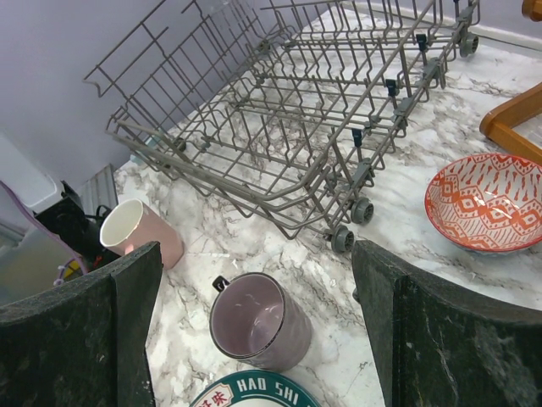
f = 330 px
left or right for the plate at 249,387
(A) right (B) left
Answer: B
Tell me whether the pink mug at 134,214 is left or right of the end effector.
(A) left (B) right
Answer: A
Along the approach axis, how far is the mauve mug at 260,328 ahead of the jaws?
(A) 25.4 centimeters (B) 16.1 centimeters (C) 10.1 centimeters (D) 6.4 centimeters
Answer: D
What's the distance to the pink mug at 134,214 from the camera position?
(A) 51.8 centimeters (B) 111.9 centimeters
Answer: A
